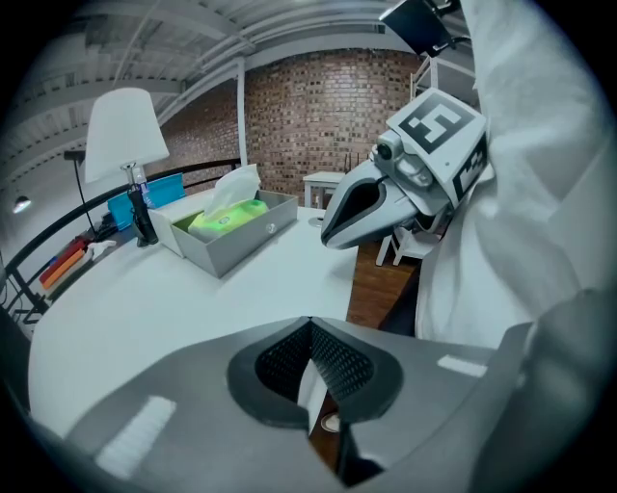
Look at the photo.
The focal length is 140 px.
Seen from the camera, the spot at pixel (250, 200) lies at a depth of 25.9 centimetres.
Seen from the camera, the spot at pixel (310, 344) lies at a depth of 9.6 centimetres.
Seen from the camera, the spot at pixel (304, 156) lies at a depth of 177.0 centimetres.
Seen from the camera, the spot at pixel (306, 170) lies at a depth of 186.0 centimetres.
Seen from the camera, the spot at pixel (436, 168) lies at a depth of 8.0 centimetres.
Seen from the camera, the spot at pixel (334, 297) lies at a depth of 16.6 centimetres.
